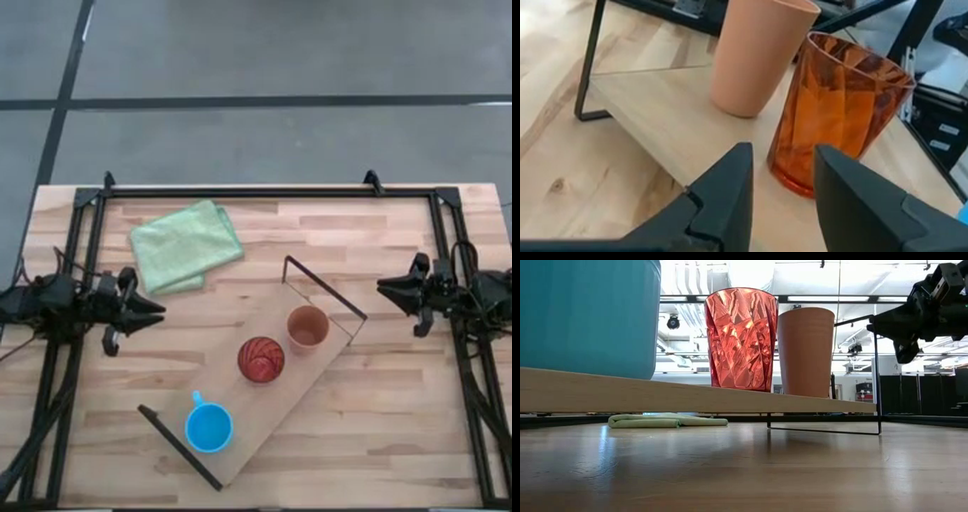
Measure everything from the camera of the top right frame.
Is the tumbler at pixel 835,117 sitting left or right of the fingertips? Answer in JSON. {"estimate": "right"}
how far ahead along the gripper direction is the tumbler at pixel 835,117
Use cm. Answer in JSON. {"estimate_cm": 18}
